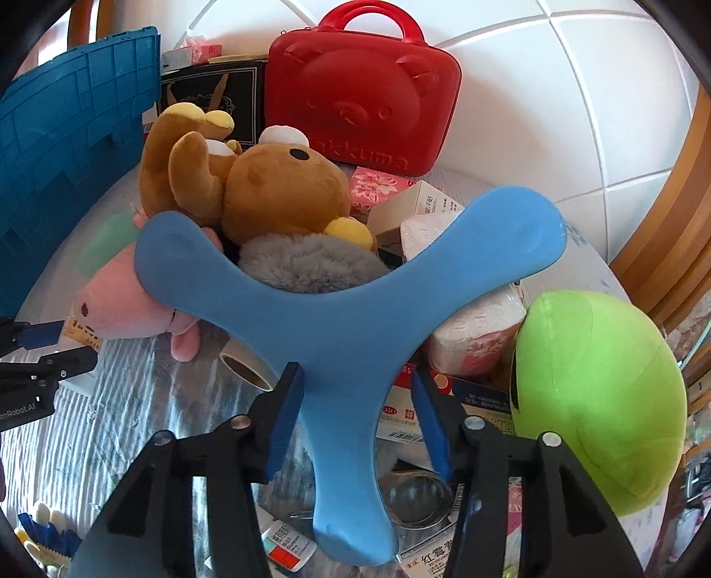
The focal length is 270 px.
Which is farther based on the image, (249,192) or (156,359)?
(156,359)

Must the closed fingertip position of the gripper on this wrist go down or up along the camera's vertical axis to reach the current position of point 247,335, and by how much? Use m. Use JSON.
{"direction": "up", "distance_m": 0.019}

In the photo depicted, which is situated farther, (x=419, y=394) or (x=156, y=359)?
(x=156, y=359)

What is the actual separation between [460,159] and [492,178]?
0.276ft

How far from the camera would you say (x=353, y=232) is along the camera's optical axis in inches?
6.73

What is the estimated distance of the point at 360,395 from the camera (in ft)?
0.376

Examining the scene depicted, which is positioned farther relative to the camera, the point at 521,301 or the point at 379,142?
the point at 379,142

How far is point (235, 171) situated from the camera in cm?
15.3

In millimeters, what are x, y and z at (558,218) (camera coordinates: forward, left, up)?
(107, -105, 43)

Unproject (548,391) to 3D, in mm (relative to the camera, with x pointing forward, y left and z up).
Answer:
(92, -85, -40)

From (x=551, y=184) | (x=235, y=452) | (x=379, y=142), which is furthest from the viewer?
(x=551, y=184)

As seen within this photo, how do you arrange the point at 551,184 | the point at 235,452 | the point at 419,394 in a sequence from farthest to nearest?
the point at 551,184
the point at 419,394
the point at 235,452

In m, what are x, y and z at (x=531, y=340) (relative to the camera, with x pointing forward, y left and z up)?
(0.105, -0.081, -0.018)

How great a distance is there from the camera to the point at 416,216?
16.4cm

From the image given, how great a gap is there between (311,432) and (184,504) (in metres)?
0.073

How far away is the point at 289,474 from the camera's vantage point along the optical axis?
15.7 centimetres

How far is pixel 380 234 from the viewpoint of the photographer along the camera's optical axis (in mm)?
190

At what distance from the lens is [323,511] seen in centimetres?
11.0

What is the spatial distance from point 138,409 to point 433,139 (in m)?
0.481

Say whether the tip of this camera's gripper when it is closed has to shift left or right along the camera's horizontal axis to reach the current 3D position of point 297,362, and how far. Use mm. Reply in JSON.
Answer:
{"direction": "left", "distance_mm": 27}

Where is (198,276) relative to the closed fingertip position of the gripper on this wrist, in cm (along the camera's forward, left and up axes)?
(0.2, 8.7, 5.0)

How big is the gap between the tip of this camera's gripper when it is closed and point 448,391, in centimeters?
5.5

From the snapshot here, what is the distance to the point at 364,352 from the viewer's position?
0.378 ft

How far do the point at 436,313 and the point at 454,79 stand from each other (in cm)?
36.5

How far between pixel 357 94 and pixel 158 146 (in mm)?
283

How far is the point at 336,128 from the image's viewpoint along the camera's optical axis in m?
0.345

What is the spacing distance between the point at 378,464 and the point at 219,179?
0.659 ft
